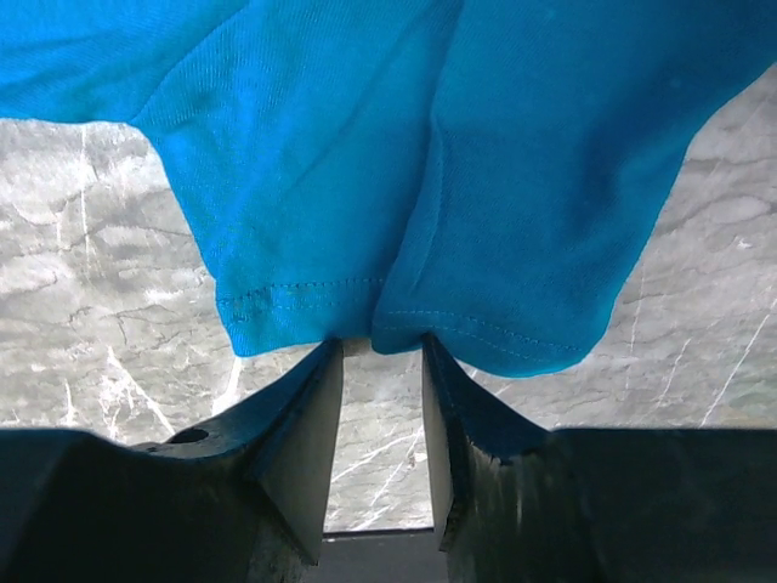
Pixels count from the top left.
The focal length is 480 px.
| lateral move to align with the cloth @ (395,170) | 0.5 centimetres to the right |
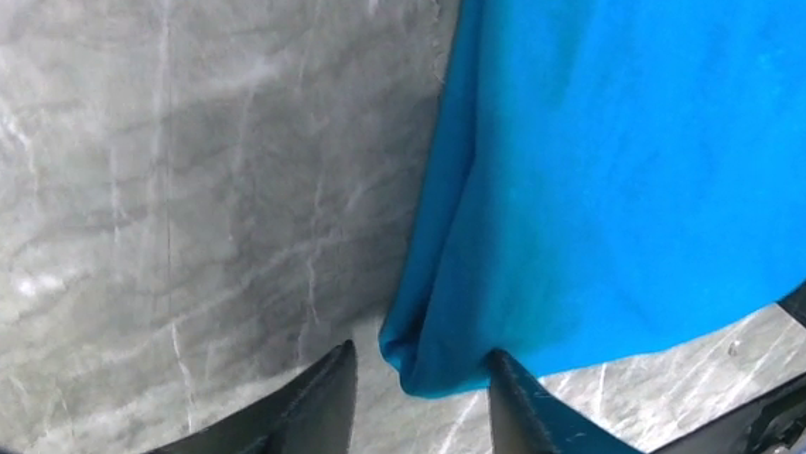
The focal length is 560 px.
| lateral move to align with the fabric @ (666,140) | 6.7 centimetres to the right |
